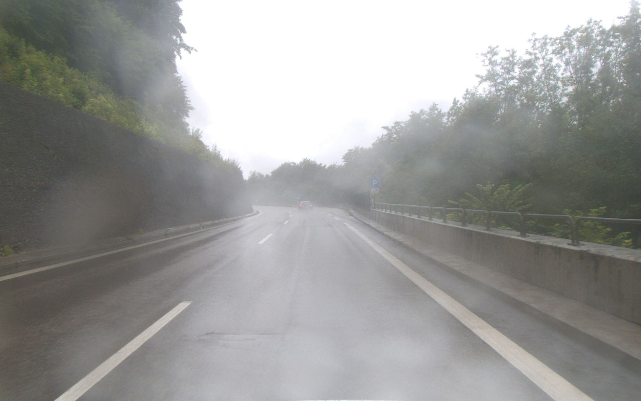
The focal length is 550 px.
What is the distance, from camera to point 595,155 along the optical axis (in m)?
20.7

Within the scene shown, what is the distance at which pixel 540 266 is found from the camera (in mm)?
8882

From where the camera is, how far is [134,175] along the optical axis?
24.9m

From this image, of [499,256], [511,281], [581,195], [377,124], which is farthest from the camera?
[377,124]

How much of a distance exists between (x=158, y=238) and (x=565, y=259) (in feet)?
60.2

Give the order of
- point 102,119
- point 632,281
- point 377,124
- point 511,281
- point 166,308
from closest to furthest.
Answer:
1. point 632,281
2. point 166,308
3. point 511,281
4. point 102,119
5. point 377,124

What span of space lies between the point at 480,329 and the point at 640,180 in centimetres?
1523

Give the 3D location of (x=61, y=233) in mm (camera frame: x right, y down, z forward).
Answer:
(-7713, 934, 16373)

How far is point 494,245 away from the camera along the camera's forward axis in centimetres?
1104

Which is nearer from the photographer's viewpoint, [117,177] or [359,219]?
[117,177]

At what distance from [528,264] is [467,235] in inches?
147

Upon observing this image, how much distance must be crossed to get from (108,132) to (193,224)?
11029 mm

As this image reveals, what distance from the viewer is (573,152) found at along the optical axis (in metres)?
21.3

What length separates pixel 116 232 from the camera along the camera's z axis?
20.5m

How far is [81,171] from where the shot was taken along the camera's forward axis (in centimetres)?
1918

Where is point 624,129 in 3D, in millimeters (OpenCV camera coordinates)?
(10870, -2424, 19388)

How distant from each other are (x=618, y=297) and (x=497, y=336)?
164cm

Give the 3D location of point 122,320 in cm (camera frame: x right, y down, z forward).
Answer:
(-254, 147, 706)

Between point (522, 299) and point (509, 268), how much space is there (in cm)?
239

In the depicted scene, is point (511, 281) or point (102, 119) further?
point (102, 119)

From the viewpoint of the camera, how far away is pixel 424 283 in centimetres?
1030

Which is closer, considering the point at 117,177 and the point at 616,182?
the point at 616,182

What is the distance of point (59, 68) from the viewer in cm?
3347
